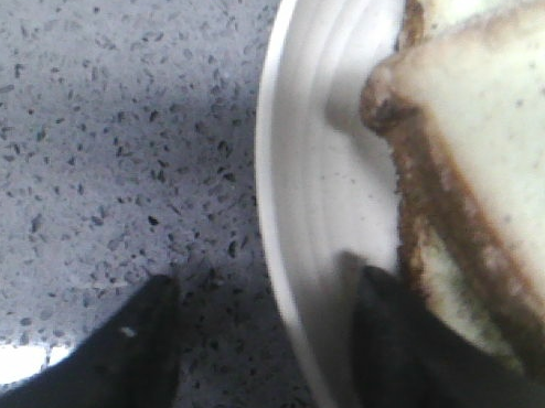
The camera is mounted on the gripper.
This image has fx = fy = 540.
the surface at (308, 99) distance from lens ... 13 centimetres
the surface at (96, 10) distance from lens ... 13 centimetres
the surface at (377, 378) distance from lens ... 10 centimetres
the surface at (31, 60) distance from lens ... 13 centimetres
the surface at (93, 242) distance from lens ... 13 centimetres
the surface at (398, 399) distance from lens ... 9 centimetres
